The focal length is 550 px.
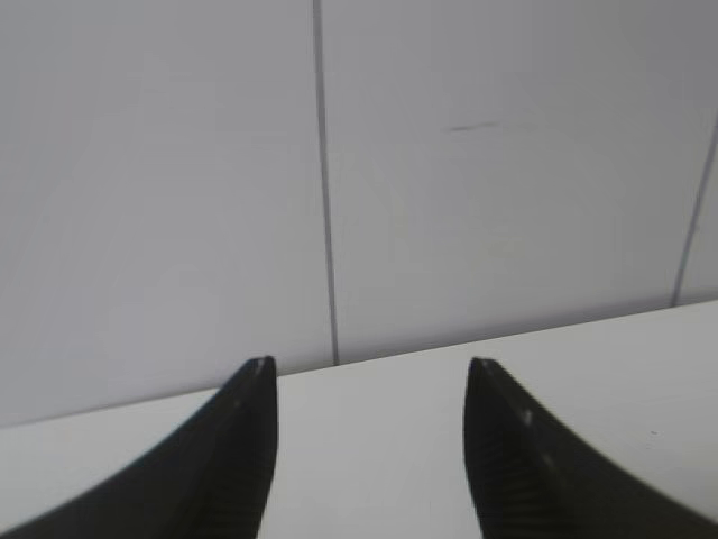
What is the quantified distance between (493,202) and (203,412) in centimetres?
46.6

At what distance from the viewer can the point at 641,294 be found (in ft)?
2.037

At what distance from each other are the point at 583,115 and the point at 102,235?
43.2 cm

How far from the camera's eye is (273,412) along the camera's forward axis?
111mm

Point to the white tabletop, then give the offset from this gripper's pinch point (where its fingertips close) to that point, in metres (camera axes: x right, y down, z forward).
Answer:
(370, 450), offset (0.006, 0.113, 0.291)

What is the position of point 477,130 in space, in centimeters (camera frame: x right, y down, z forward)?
(10.5, -10.7, 49.1)

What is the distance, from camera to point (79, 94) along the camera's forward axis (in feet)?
1.329

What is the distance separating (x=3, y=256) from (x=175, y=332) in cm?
14.7

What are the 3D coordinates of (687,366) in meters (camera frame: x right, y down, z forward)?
(0.290, 0.102, 0.493)

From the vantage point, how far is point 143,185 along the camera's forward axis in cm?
44.3

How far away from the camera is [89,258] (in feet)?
1.498

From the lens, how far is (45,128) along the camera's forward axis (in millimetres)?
410

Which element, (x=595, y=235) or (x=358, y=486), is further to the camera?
(x=595, y=235)

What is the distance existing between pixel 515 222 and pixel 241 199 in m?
0.264

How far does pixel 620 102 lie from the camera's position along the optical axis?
511 millimetres

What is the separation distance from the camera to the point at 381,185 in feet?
1.614
